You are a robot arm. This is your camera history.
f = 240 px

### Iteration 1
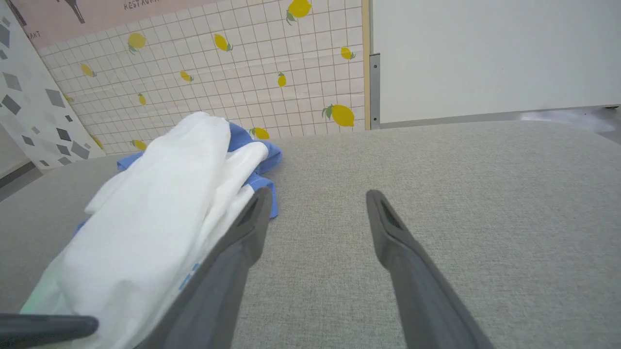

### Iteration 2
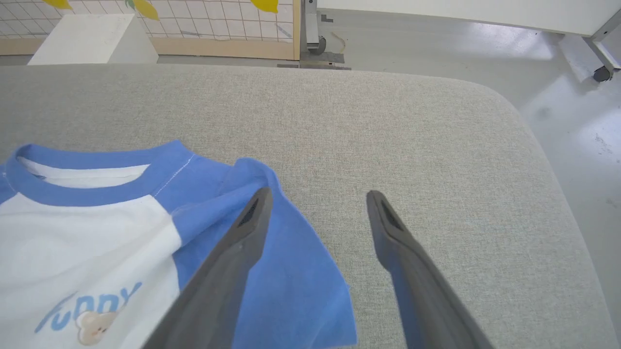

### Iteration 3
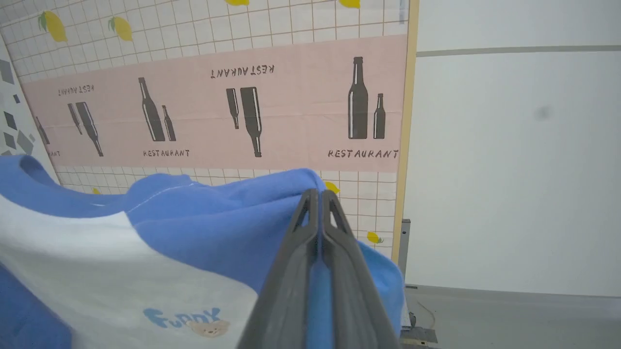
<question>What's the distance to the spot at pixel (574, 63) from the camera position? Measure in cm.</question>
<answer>59.2</answer>
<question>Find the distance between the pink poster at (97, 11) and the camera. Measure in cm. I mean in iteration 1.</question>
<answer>78.8</answer>
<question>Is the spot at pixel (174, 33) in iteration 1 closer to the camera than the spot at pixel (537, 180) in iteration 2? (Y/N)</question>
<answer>N</answer>
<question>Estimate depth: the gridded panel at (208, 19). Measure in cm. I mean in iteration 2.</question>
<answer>69.3</answer>
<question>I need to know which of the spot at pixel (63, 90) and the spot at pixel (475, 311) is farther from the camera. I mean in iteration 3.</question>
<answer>spot at pixel (475, 311)</answer>
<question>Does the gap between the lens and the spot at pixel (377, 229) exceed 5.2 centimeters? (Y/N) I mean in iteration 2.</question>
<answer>Y</answer>
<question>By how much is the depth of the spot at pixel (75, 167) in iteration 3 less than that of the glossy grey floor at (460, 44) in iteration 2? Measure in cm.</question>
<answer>15.7</answer>
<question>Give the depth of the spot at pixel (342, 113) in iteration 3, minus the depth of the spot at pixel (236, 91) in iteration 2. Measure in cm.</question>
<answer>32.2</answer>
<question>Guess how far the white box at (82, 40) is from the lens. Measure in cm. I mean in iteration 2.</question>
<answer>61.1</answer>
